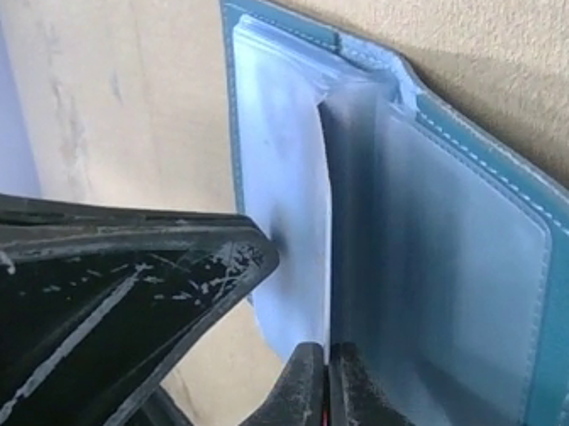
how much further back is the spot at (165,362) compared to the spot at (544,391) about 73 mm
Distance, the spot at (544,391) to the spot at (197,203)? about 201 mm
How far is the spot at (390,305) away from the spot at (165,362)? about 63 mm
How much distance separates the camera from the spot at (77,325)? about 176 mm
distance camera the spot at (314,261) about 182 mm
